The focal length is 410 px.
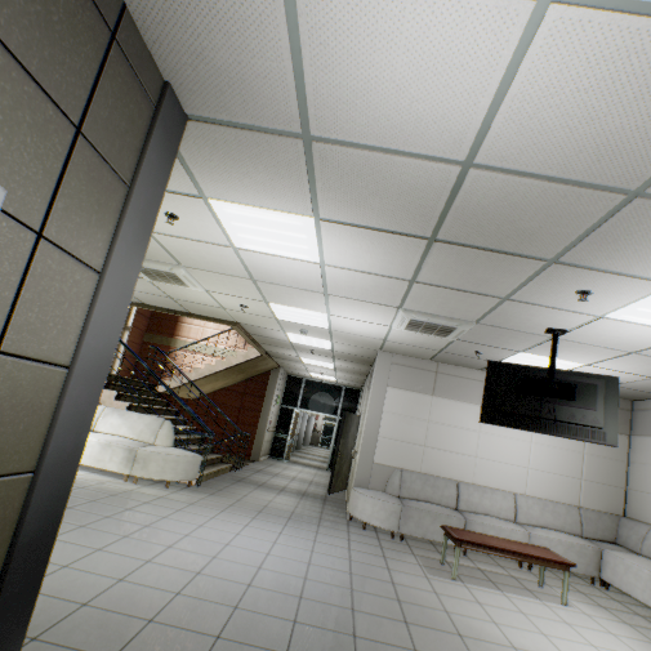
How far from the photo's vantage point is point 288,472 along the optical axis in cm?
1243

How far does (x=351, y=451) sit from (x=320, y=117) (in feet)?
32.4

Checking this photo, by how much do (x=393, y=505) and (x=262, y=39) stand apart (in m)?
6.65

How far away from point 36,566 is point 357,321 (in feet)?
16.7

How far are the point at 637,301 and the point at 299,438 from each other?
20.5m

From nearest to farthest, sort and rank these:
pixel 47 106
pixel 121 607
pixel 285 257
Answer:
pixel 47 106, pixel 121 607, pixel 285 257

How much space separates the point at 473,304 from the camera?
4752mm

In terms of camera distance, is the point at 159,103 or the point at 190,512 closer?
the point at 159,103

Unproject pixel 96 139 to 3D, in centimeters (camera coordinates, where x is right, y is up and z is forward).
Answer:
(-105, 85, 198)

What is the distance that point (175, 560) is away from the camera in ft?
13.2

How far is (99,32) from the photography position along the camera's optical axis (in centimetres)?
190

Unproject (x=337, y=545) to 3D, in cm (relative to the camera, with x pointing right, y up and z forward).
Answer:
(17, -313, 566)

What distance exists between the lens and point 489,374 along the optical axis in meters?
5.37

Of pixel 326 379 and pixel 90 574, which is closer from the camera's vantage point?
pixel 90 574

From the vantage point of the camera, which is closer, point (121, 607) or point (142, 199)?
point (142, 199)

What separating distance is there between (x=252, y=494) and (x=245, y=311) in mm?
3636

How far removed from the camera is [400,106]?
2.23 m

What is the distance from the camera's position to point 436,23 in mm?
1777

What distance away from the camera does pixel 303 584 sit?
4052 mm

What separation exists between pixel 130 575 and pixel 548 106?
4.50m

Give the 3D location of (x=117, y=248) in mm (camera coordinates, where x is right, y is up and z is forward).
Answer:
(-1089, 399, 2229)

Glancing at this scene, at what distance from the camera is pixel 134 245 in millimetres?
2375

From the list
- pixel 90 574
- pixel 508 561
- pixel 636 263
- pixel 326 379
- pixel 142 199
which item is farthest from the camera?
pixel 326 379
